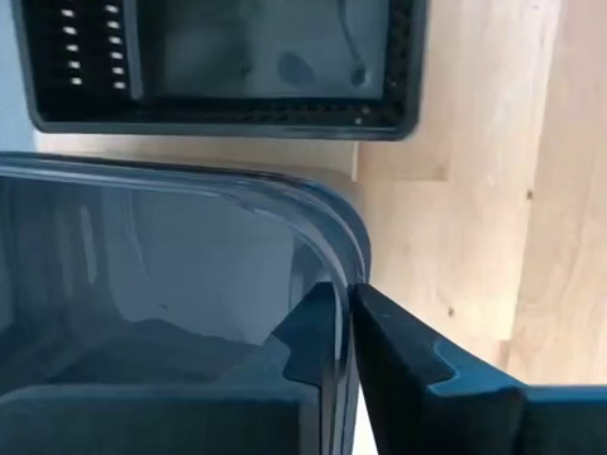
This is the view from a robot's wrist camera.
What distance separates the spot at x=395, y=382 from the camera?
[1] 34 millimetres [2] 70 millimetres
2

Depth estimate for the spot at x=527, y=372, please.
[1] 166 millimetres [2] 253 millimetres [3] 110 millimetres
2

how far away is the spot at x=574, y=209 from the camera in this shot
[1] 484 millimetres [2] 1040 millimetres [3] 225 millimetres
3

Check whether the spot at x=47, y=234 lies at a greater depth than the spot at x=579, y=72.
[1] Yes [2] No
1

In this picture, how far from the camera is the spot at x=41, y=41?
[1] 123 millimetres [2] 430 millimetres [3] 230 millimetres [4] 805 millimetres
3

